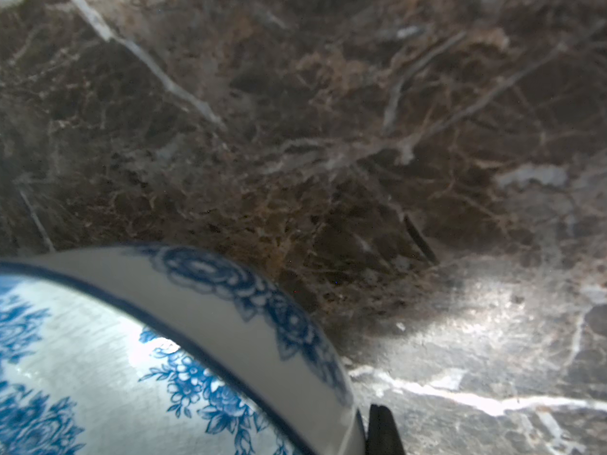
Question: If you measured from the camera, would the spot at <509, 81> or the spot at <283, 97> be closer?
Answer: the spot at <509, 81>

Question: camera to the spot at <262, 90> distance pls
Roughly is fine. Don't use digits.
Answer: nine centimetres

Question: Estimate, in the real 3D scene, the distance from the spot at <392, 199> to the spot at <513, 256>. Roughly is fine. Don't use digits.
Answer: four centimetres

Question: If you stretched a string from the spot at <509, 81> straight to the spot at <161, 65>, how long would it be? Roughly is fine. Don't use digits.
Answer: ten centimetres

